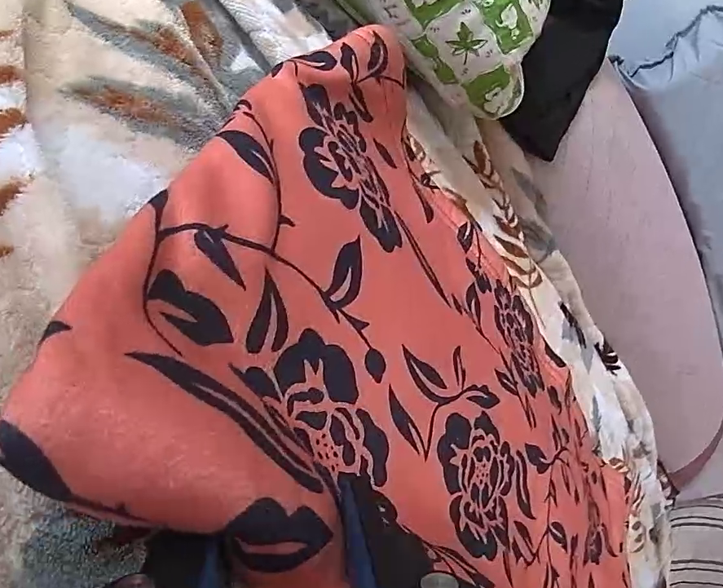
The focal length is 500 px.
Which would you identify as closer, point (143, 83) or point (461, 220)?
point (143, 83)

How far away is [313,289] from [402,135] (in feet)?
0.495

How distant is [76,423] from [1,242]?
6.7 cm

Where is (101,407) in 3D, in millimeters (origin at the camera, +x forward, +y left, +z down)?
(74, 44, 18)

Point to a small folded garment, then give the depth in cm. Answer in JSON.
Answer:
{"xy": [325, 326], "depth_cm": 15.9}

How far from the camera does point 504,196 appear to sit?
1.552ft

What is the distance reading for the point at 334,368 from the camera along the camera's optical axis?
156mm

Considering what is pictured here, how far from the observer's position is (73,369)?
7.5 cm

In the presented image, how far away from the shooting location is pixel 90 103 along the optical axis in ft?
0.486

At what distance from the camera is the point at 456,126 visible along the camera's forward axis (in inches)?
17.28

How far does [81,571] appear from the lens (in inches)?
3.54

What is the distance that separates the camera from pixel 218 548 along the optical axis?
0.083 m

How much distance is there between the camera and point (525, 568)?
0.220m

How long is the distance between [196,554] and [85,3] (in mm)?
209

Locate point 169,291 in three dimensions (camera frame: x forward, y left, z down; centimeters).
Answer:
(10.5, 4.2, -0.1)

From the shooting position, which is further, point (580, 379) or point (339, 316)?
point (580, 379)

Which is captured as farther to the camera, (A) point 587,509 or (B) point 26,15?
(A) point 587,509

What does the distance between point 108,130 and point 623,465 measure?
0.638 m
